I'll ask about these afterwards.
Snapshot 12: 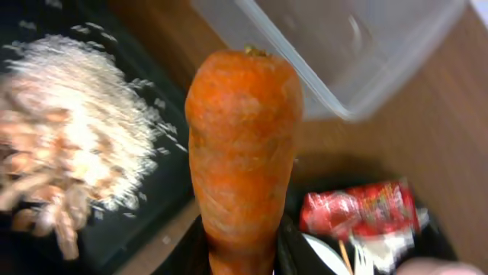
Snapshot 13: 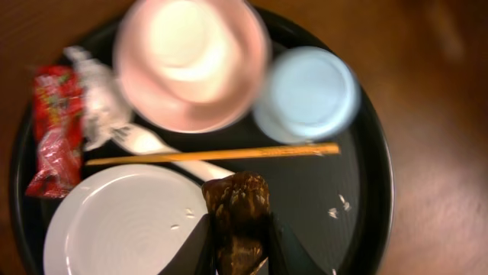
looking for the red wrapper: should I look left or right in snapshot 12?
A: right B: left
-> A
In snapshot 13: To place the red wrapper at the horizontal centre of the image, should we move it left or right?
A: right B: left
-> A
